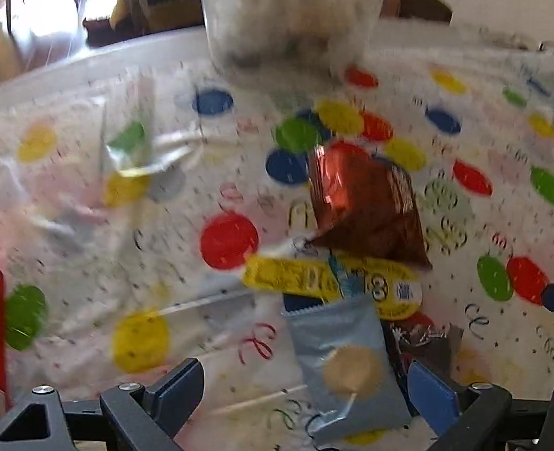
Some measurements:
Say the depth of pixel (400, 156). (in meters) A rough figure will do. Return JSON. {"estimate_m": 0.36}
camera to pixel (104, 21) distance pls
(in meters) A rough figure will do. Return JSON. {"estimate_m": 1.98}
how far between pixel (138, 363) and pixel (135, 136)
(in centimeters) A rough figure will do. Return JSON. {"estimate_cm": 22}
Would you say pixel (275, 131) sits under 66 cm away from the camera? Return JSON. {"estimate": true}
